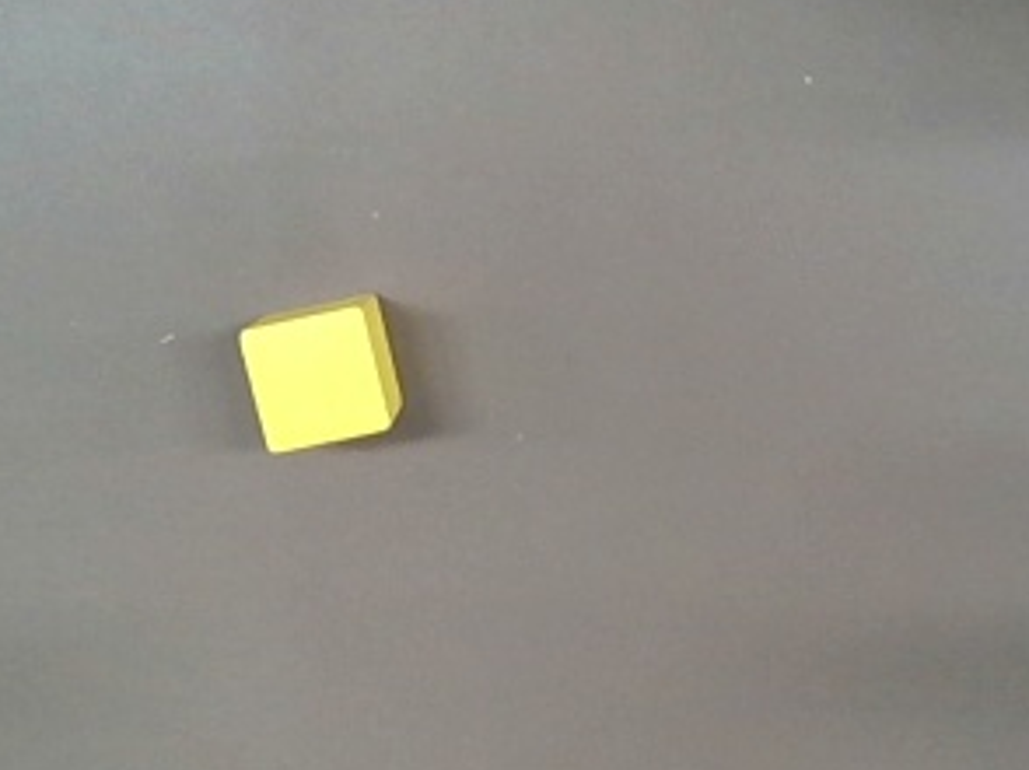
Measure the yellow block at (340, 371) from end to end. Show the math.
Real span: about 5.4 cm
Edges: (254, 390), (391, 360)
Apparent span = sqrt((391 - 254)^2 + (390 - 360)^2) = 140 px
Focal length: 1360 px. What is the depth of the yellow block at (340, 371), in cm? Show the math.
Depth = focal length * real span / apparent span = 1360 * 5.4 / 140 = 52.5 cm
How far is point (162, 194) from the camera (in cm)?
56.0
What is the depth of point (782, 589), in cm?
59.2
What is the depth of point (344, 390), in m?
0.527
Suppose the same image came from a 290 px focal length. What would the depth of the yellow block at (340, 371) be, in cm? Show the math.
Depth = focal length * real span / apparent span = 290 * 5.4 / 140 = 11.2 cm
